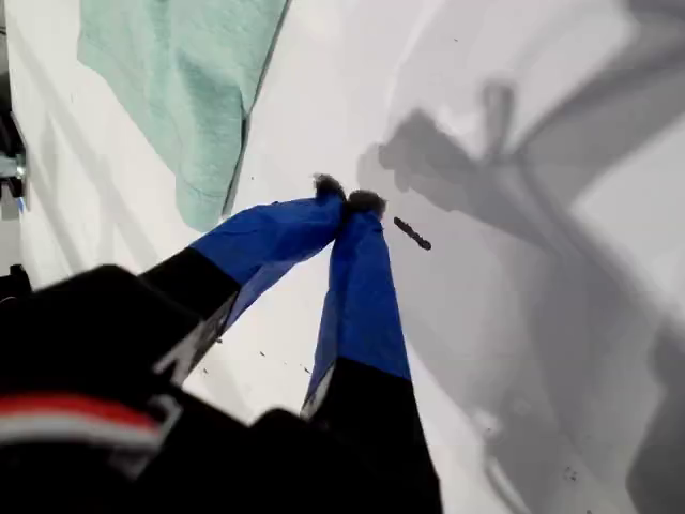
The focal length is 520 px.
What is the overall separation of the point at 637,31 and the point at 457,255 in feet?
0.236

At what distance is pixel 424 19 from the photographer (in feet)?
0.466

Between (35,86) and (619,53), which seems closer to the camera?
(619,53)

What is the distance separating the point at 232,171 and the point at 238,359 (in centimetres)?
11.8

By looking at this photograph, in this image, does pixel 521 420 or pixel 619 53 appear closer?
pixel 619 53

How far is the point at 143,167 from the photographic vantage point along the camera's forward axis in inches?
11.49

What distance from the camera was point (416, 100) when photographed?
0.151 m

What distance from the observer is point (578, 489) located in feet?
0.501

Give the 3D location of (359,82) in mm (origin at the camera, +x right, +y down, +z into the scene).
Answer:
(6, -54, 164)

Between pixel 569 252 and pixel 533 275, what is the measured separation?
12mm

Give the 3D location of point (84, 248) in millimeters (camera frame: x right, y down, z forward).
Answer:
(-208, -7, 431)

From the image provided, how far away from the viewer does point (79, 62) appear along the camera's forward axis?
31.3 cm

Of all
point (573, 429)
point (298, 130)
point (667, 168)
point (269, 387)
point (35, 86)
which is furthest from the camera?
point (35, 86)

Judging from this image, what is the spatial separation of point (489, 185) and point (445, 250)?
0.085 ft

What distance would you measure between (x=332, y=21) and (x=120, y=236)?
0.247 meters

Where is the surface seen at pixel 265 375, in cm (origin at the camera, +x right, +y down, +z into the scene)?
(-3.8, 6.2, 27.4)

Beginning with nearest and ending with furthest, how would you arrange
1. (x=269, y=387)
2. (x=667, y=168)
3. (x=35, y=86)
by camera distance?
(x=667, y=168), (x=269, y=387), (x=35, y=86)

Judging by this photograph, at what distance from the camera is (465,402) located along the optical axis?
0.174 meters

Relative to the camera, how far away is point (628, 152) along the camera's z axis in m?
0.116

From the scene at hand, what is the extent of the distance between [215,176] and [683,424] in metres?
0.182

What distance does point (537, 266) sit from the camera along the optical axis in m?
0.140

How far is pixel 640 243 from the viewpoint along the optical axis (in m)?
0.120
